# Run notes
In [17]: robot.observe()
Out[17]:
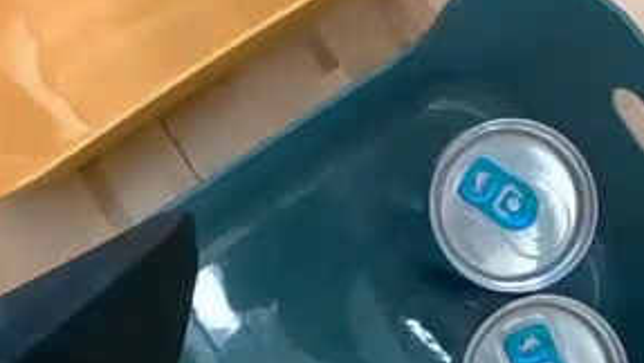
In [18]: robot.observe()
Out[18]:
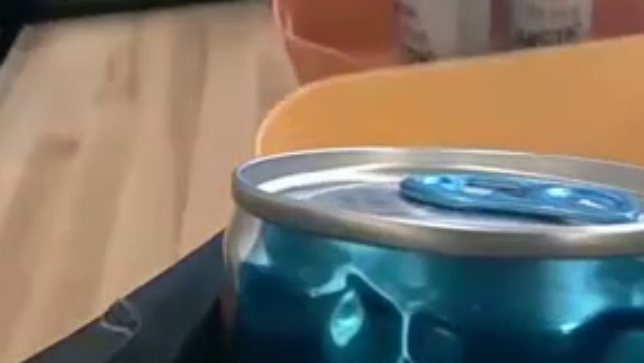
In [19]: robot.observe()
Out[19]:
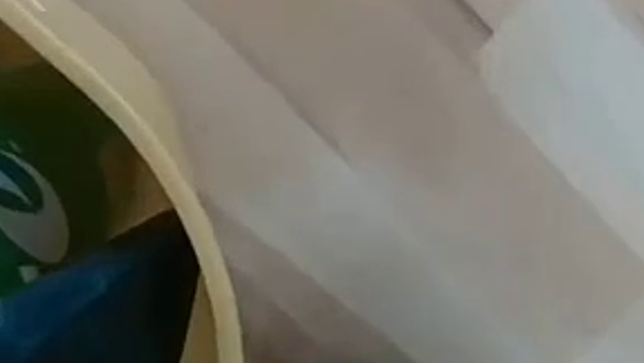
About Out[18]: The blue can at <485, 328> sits 5 cm from the camera.
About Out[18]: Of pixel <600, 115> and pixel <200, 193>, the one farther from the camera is pixel <200, 193>.
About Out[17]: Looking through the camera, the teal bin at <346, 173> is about 35 cm away.
